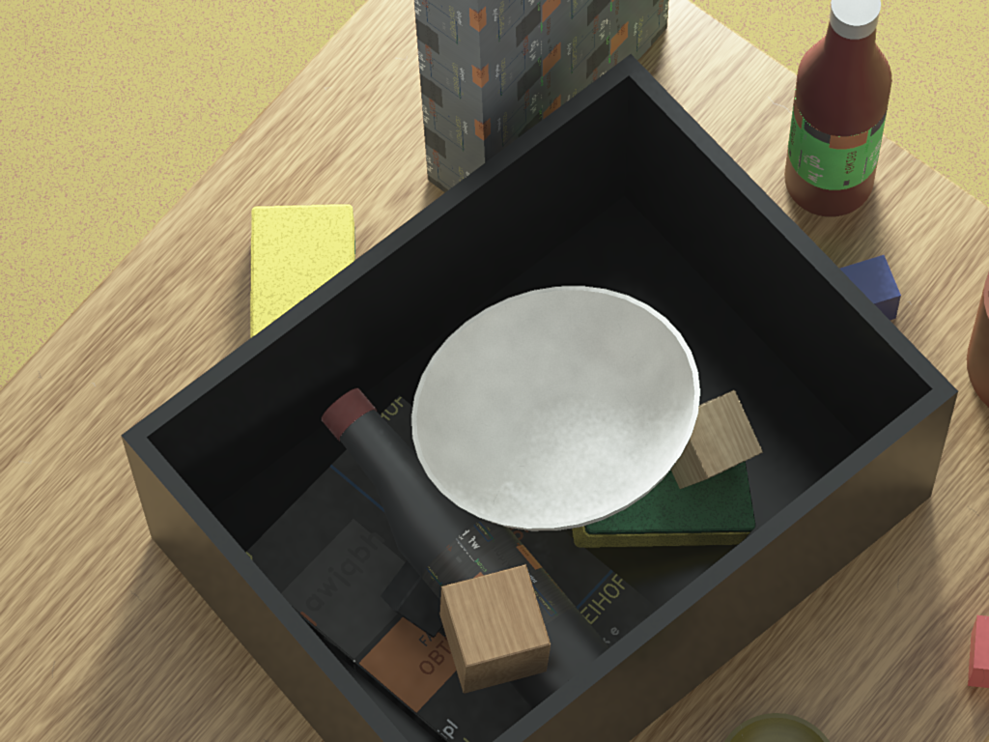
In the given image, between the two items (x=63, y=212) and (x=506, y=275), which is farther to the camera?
(x=63, y=212)

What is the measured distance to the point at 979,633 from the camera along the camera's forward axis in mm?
2170

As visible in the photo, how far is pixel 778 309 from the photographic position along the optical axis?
2.224 meters

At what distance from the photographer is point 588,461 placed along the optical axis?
213.9 centimetres

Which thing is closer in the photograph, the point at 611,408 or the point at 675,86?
the point at 611,408

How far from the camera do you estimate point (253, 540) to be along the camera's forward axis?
2237mm

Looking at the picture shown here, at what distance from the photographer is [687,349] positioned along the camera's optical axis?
2.120 metres

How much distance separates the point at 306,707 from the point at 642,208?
1.353 feet

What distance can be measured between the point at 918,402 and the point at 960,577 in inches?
7.13

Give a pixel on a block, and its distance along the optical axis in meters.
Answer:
(494, 629), 2.036 meters

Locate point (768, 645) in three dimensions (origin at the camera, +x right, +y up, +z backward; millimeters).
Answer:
(172, -173, -2206)

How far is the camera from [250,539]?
2238 mm

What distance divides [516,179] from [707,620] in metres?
0.305

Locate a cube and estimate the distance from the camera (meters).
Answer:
(716,441), 2.170 meters

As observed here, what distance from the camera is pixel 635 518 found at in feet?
7.166

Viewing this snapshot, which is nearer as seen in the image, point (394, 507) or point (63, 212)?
point (394, 507)

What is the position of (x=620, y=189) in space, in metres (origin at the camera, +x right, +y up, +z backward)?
(0.083, 0.120, -2.318)

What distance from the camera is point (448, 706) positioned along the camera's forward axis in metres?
2.172

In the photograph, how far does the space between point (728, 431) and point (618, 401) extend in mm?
73
